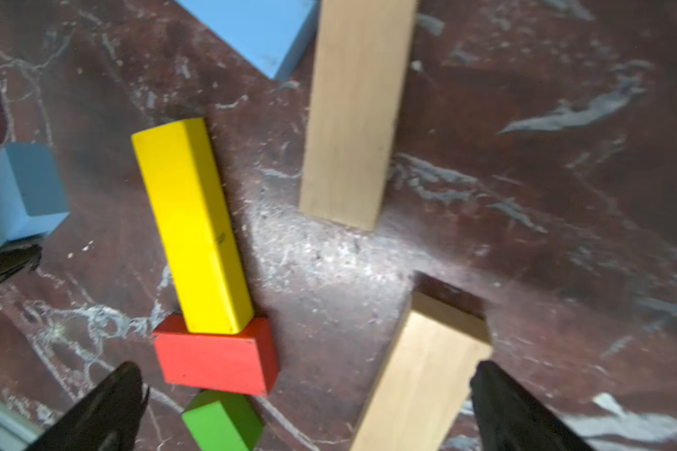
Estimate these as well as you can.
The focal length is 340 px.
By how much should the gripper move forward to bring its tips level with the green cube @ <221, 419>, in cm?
Looks like 4.0 cm.
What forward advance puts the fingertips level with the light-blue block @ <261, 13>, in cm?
Close to 6.4 cm.
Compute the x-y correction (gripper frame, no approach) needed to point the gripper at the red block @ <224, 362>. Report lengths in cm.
The in-plane displacement from the gripper axis to the red block @ <224, 362> amounts to 3.9 cm to the left and 5.3 cm down.
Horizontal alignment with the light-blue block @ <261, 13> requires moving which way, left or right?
That's left.
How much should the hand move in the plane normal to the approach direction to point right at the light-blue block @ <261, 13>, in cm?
You'd move 1.6 cm to the left and 8.6 cm up.
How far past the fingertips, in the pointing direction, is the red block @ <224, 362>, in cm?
4.5 cm ahead.
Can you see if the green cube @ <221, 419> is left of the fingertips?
yes
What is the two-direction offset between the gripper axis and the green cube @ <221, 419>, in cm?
To line the gripper up with the green cube @ <221, 419> in its own frame, it should move 4.3 cm to the left and 8.6 cm down.
